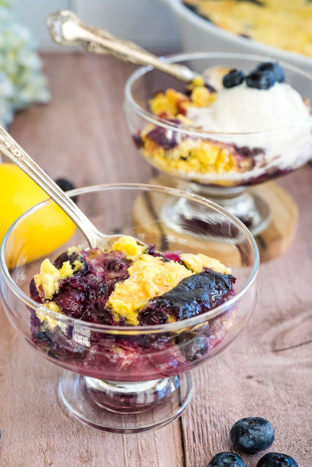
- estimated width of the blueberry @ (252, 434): 0.02 m
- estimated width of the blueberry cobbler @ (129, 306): 0.08 m
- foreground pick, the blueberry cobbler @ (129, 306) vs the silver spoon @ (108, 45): the blueberry cobbler
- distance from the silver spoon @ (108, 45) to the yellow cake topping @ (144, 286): 0.22 m
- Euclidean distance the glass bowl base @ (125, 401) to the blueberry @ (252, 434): 0.06 m
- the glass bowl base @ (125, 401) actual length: 0.05 m
